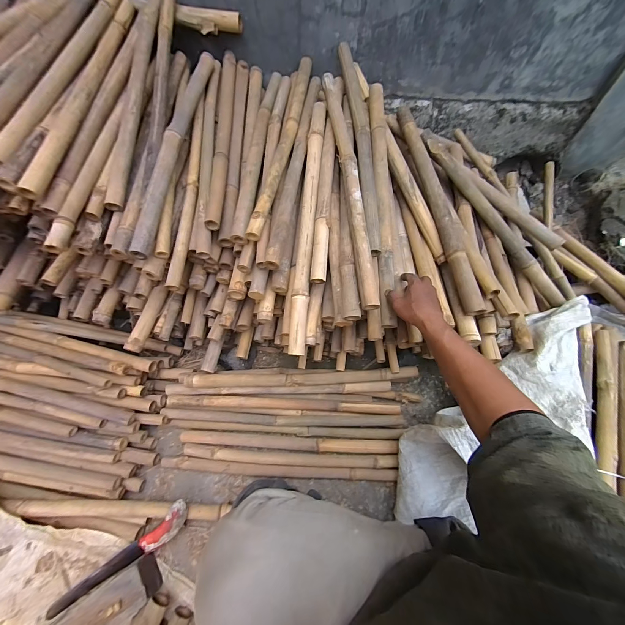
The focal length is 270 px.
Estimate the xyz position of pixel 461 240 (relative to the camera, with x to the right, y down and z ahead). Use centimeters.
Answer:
(34.3, -16.7, 62.0)

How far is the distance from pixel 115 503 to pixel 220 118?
3.171ft

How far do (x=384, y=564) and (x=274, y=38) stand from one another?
1157 mm

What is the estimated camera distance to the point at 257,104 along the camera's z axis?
0.759 m

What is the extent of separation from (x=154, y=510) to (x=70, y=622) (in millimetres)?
193

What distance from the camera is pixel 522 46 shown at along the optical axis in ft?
2.242

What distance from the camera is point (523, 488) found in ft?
0.727

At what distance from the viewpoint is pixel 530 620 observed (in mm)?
159

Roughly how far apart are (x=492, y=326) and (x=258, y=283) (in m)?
0.546

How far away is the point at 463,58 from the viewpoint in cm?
72.1

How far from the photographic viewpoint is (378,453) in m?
0.674

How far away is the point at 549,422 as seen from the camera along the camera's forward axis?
32.8 centimetres

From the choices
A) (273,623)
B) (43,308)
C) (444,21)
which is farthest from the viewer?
(43,308)

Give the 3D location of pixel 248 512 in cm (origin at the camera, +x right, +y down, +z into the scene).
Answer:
(-7.4, 23.0, 30.9)

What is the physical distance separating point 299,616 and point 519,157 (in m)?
1.297

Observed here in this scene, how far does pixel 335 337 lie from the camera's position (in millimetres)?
724

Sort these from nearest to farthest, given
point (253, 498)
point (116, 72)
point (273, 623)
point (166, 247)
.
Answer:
point (273, 623) → point (253, 498) → point (166, 247) → point (116, 72)

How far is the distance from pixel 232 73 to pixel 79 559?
1271mm

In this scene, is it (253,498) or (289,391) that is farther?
(289,391)

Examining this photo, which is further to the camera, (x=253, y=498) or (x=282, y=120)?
(x=282, y=120)

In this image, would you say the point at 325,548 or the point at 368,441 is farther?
the point at 368,441

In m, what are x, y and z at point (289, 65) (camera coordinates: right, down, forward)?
(-0.067, -0.724, 0.788)

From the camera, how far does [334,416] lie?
2.334 ft
